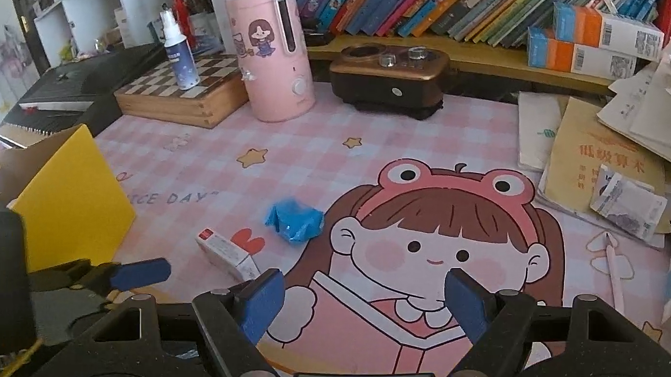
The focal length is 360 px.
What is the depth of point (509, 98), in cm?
41.7
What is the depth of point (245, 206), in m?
0.321
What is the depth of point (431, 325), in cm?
21.5
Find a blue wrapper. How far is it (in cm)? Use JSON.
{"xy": [294, 223], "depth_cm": 26.5}
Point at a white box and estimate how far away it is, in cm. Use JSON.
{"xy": [226, 253], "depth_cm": 23.8}
